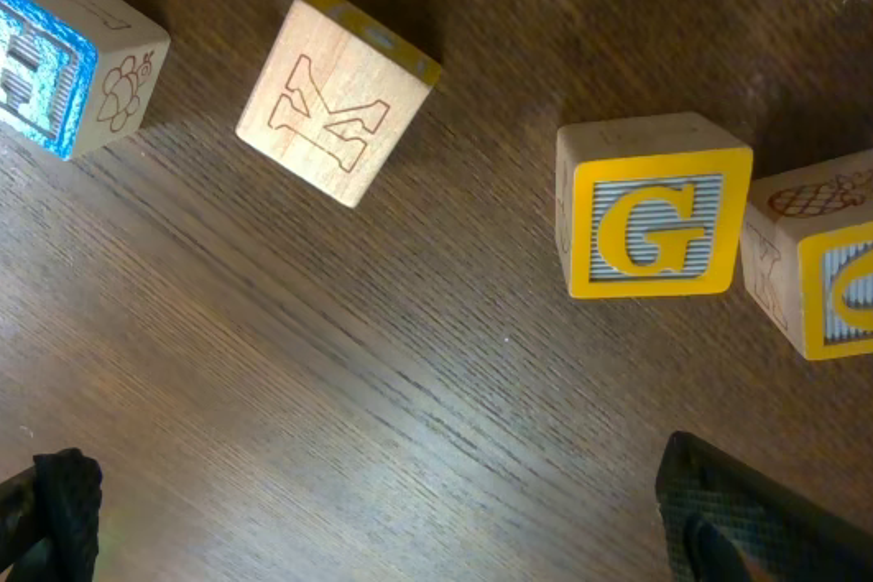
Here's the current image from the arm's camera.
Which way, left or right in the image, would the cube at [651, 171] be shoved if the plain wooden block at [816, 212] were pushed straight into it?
left

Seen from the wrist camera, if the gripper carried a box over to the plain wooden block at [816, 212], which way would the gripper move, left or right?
right

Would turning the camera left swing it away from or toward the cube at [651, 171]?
away from

